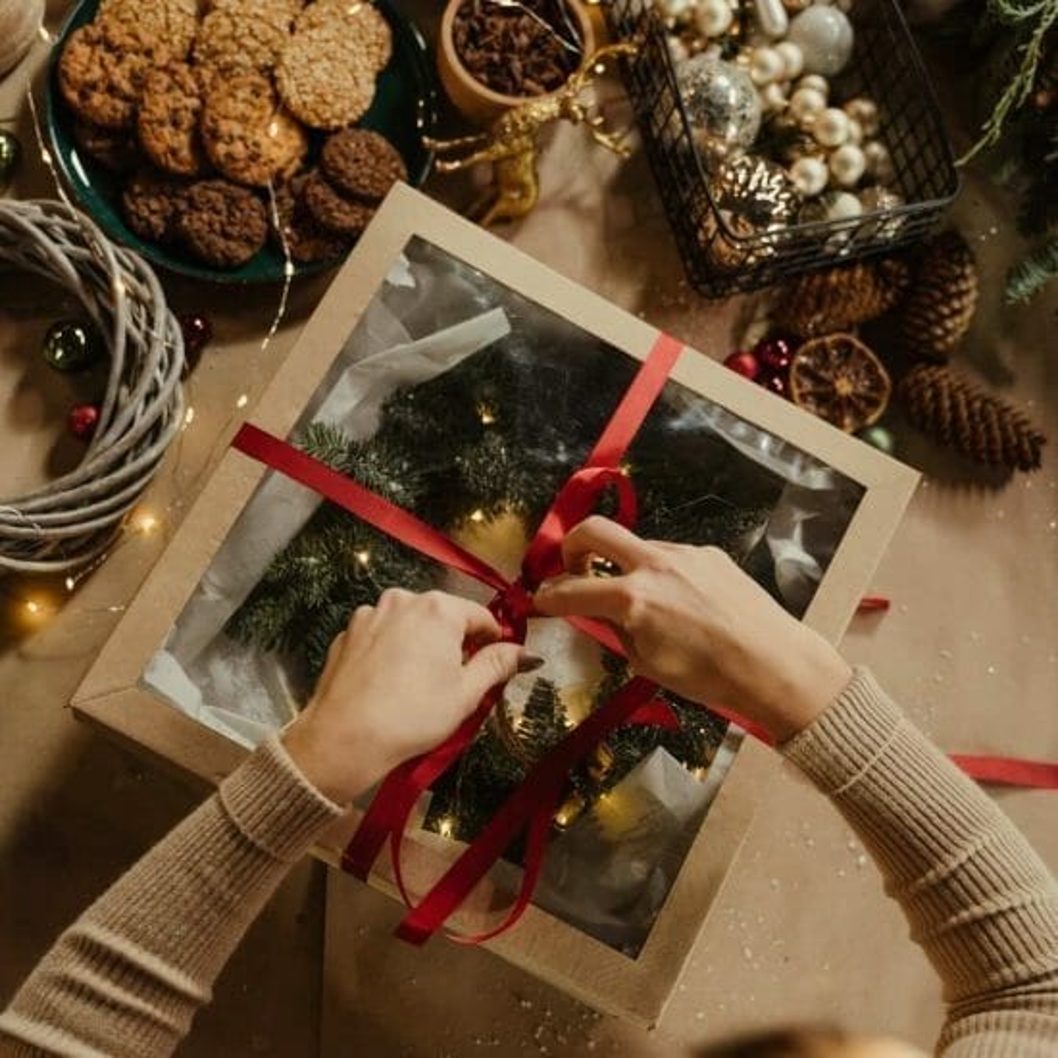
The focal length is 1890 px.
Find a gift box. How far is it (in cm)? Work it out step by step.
Position in the image: (478, 522)
Edges: (333, 285), (703, 920)
Size in the image = √((703 − 333)² + (920 − 285)²) = 735 px
Actual size ≈ 38.7 cm
Depth = focal length × actual size ÷ size in the image = 1890 × 38.7 ÷ 735 = 99.5 cm
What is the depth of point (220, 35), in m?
1.119
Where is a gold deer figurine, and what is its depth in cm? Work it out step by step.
Position in the image: (524, 143)
Edges: (468, 210), (637, 49)
Size in the image = √((637 − 468)² + (210 − 49)²) = 233 px
Actual size ≈ 14.0 cm
Depth = focal length × actual size ÷ size in the image = 1890 × 14.0 ÷ 233 = 113.6 cm
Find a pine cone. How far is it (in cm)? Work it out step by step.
Position in the image: (970, 418)
Edges: (903, 381), (1039, 458)
Size in the image = √((1039 − 903)² + (458 − 381)²) = 156 px
Actual size ≈ 9.8 cm
Depth = focal length × actual size ÷ size in the image = 1890 × 9.8 ÷ 156 = 118.7 cm
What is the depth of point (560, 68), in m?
1.148
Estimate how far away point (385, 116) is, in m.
1.169
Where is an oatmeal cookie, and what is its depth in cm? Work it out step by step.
Position in the image: (100, 79)
Edges: (74, 31), (127, 127)
Size in the image = √((127 − 74)² + (127 − 31)²) = 110 px
Actual size ≈ 6.5 cm
Depth = focal length × actual size ÷ size in the image = 1890 × 6.5 ÷ 110 = 111.7 cm
